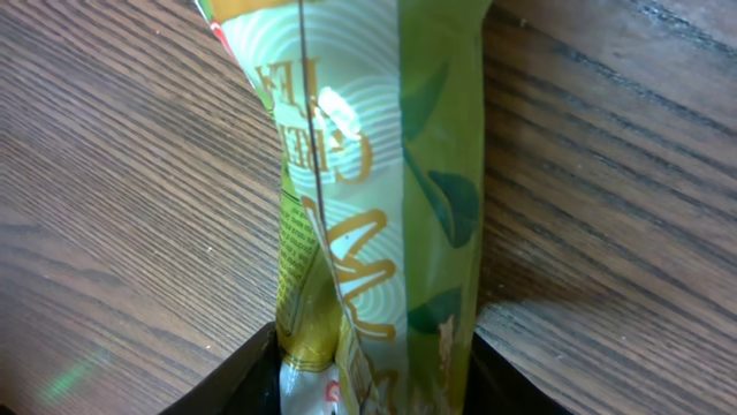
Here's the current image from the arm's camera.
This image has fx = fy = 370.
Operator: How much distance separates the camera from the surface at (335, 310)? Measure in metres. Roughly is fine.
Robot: ~0.08 m
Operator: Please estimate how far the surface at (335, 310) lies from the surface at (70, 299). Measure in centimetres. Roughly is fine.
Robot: ~18 cm
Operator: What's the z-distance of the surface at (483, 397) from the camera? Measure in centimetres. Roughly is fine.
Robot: ~7 cm
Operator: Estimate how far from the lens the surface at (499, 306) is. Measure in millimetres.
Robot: ~103 mm
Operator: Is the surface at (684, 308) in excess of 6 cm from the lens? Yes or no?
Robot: yes
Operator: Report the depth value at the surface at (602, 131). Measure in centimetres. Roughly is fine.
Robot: ~8 cm
